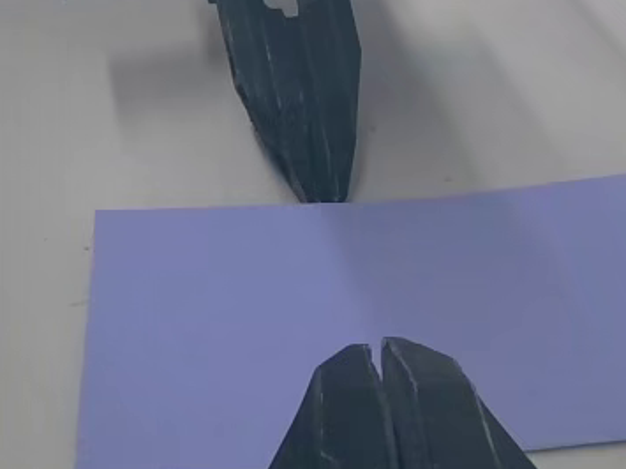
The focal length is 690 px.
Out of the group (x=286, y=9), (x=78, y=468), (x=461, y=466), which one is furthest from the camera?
(x=286, y=9)

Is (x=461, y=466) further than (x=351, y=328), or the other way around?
(x=351, y=328)

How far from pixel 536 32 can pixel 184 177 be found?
0.411ft

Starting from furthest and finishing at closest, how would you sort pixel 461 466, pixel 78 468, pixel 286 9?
pixel 286 9
pixel 78 468
pixel 461 466

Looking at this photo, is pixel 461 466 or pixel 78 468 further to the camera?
pixel 78 468

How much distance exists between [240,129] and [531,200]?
81 millimetres

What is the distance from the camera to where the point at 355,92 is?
18.1 centimetres

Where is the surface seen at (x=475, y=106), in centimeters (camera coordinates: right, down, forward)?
(4.7, -3.7, 20.5)

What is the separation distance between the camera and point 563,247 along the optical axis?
17.3 cm

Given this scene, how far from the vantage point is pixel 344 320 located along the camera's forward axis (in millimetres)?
156

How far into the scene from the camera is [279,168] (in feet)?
0.611

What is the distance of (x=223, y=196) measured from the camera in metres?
0.181

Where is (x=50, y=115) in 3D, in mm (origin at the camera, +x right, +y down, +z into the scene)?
(-75, -34, 201)

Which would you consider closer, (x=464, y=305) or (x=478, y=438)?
(x=478, y=438)

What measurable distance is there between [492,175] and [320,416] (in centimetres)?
12.9

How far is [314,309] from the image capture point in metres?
0.158

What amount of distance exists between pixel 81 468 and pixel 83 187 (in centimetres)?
7.9

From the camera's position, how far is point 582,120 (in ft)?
0.665

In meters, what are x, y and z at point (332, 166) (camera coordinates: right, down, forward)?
(0.005, -0.017, 0.177)

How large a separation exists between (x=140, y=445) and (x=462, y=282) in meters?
0.082

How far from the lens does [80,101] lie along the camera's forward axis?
0.670 feet

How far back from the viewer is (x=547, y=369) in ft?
0.496
